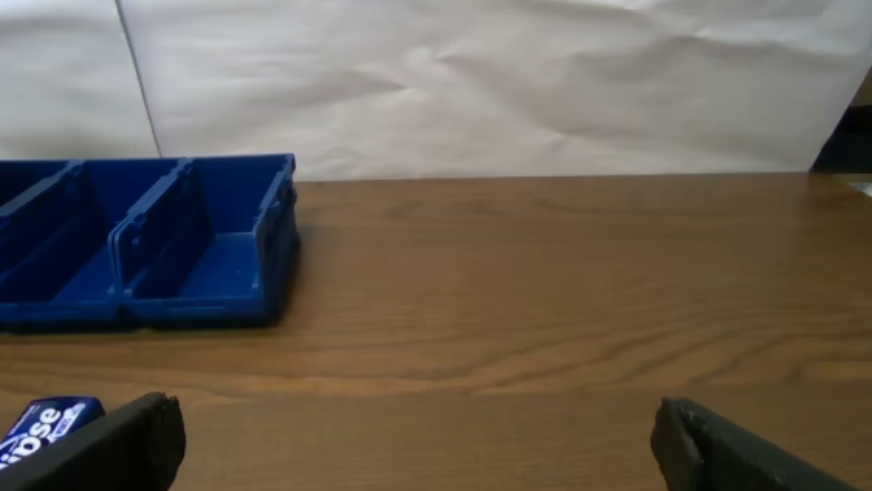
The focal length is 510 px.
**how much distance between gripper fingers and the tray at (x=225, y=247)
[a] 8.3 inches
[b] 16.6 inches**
b

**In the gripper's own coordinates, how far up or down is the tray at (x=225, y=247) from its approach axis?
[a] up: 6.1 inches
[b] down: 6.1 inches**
b

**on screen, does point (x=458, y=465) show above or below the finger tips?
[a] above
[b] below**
b

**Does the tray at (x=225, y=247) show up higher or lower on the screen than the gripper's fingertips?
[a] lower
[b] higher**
b

